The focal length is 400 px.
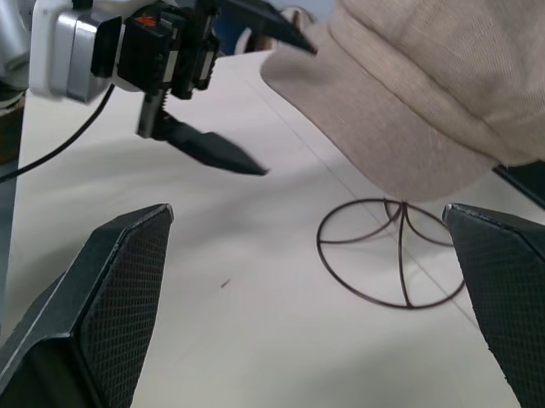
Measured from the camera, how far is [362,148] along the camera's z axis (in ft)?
0.734

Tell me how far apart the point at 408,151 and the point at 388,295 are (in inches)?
7.39

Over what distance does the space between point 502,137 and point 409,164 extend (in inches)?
1.89

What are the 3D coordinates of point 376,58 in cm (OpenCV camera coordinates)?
(5.9, -8.3, 22.2)

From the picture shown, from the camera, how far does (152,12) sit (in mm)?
237

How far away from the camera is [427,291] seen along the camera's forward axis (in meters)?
0.372

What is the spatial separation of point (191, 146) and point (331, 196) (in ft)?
0.680

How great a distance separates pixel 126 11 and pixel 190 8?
0.044 metres

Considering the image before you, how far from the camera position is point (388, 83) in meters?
0.222

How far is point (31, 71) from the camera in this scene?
209 millimetres

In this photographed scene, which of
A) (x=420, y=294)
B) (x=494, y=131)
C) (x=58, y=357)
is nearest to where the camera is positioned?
(x=58, y=357)

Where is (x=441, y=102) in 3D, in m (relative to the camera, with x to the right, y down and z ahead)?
(0.089, -0.054, 0.209)

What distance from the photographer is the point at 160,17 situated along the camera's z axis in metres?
0.235

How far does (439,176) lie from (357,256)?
191 millimetres

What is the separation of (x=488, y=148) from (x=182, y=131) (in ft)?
0.697

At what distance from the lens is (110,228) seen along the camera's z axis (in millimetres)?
78

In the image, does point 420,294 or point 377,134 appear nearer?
point 377,134

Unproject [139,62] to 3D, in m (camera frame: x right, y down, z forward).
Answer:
(-0.079, -0.084, 0.225)

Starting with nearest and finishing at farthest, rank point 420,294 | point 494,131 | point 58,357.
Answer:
1. point 58,357
2. point 494,131
3. point 420,294

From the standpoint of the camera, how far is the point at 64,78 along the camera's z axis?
210 mm

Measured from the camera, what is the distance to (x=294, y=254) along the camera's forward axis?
398 mm

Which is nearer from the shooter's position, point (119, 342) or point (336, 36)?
point (119, 342)
